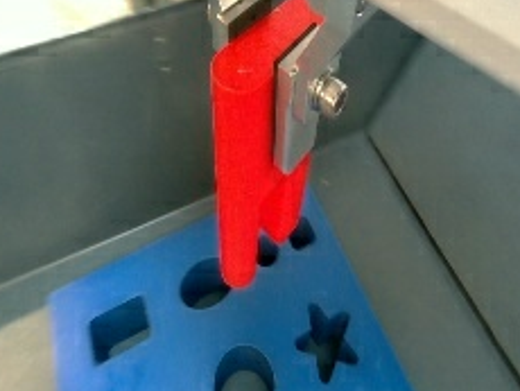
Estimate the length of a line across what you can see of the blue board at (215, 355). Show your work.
True size ≈ 23.6 cm
Opposite edges: (57, 368), (384, 342)
Size in pixels = sqrt((384 - 57)^2 + (368 - 342)^2) = 328 px
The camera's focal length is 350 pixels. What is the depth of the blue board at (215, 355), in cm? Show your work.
Depth = focal length * true size / size in pixels = 350 * 23.6 / 328 = 25.2 cm
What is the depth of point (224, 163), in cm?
13.3
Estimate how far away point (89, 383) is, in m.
0.245
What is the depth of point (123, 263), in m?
0.288
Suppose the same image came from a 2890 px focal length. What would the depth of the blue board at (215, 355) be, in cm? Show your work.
Depth = focal length * true size / size in pixels = 2890 * 23.6 / 328 = 207.9 cm
